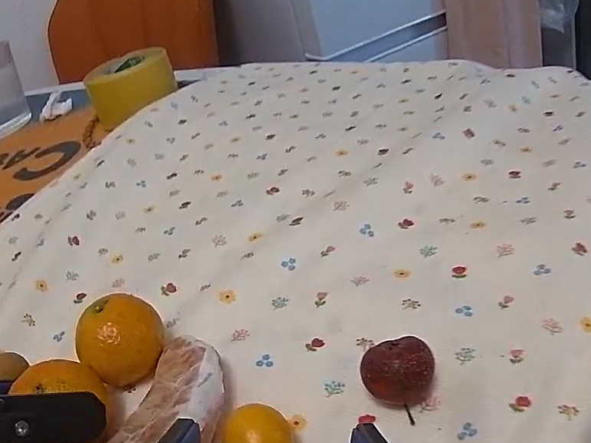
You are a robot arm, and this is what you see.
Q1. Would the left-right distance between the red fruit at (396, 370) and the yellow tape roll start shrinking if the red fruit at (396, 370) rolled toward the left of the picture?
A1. yes

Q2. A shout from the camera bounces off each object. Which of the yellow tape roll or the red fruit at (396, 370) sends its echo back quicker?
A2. the red fruit

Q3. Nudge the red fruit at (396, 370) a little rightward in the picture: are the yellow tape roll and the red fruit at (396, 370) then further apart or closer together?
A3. further apart

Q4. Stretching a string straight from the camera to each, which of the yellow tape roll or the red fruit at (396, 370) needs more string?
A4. the yellow tape roll

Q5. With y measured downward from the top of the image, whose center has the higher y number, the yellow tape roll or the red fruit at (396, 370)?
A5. the red fruit

